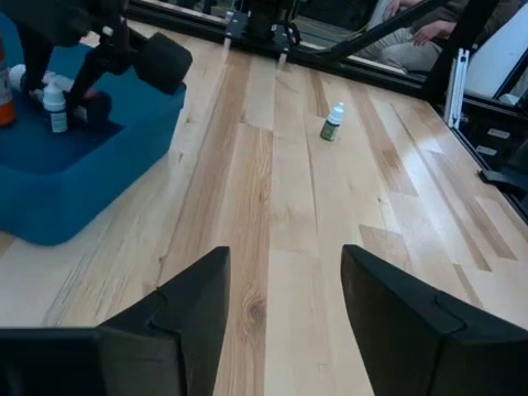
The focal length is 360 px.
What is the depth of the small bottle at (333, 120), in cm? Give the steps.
True span ≈ 4.9 cm
Edges: (325, 139), (342, 104)
Span in the image = √((342 − 325)² + (139 − 104)²) = 39 px
Distance from the camera = focal length × true span ÷ span in the image = 360 × 4.9 ÷ 39 = 45.2 cm
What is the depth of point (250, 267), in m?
0.271
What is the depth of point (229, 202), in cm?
32.2
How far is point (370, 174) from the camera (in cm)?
42.8
